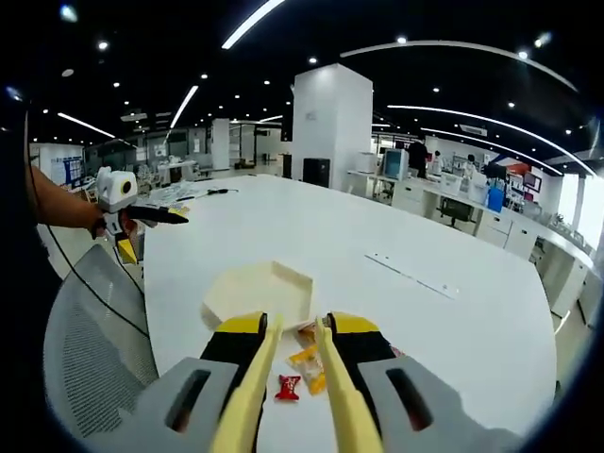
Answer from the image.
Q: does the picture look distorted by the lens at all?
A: yes, strong fisheye distortion
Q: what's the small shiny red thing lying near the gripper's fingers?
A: a small red-wrapped candy or snack
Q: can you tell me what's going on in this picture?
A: a gripper with pale yellow fingers is over a white table with a few small wrapped snacks and a shallow cream-colored tray, in a big office or lab space with a black ceiling, while someone's arm holds another device at the left.
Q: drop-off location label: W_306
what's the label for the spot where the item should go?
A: W_306
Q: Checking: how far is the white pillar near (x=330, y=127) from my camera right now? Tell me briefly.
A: About 276 centimeters.
